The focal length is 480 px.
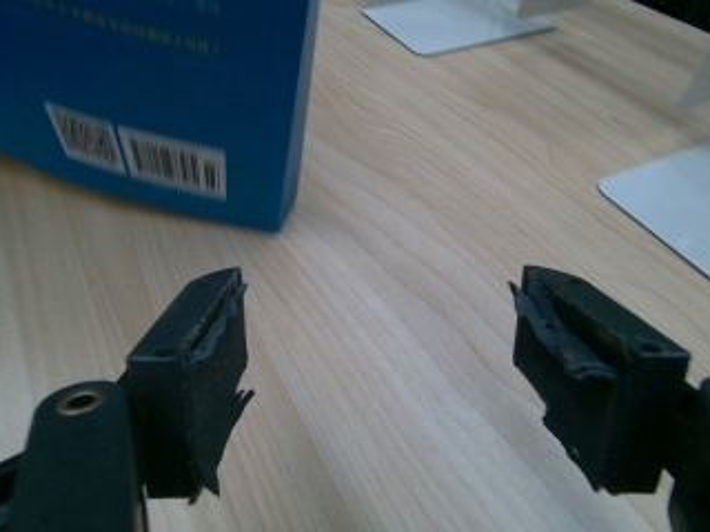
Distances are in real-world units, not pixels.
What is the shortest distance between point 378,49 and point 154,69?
21.3 cm

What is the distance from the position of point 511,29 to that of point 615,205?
0.200m

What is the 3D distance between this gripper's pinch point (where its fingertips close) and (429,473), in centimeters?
7.2

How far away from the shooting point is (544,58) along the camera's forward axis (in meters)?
0.351

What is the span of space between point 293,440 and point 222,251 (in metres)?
0.090

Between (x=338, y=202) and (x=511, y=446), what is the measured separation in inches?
5.16

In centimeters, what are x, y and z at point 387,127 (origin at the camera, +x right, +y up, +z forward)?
(1.8, 8.0, 27.9)

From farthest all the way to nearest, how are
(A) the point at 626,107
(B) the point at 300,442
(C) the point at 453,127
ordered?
(A) the point at 626,107, (C) the point at 453,127, (B) the point at 300,442

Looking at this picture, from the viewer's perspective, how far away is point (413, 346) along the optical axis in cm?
18.3

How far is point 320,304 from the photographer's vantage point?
0.631ft

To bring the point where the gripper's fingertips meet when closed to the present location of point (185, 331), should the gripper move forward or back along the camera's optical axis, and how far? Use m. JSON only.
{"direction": "back", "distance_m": 0.038}

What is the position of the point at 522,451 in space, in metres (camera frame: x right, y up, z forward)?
(0.055, -0.061, 0.159)

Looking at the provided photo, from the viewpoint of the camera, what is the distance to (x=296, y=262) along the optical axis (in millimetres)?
206

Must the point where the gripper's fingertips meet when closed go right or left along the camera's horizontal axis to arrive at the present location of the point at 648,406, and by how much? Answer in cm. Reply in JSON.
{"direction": "right", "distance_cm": 3.8}

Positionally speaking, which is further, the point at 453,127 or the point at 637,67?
the point at 637,67

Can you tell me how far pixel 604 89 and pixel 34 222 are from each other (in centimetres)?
34.5

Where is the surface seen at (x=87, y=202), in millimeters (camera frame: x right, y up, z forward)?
(-126, 30, 221)

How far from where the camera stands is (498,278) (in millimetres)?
208

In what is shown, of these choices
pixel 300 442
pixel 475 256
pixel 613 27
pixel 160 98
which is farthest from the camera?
pixel 613 27

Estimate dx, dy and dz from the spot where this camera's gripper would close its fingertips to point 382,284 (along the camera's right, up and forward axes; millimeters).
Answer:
(6, 1, 89)

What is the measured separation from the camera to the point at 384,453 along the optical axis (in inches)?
6.11

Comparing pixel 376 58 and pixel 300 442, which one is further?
pixel 376 58

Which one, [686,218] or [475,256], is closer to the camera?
[475,256]

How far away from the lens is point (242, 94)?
6.70 inches

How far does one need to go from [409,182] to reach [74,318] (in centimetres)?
16.3

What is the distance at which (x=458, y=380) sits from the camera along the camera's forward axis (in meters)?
0.175

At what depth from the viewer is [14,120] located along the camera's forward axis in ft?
0.659
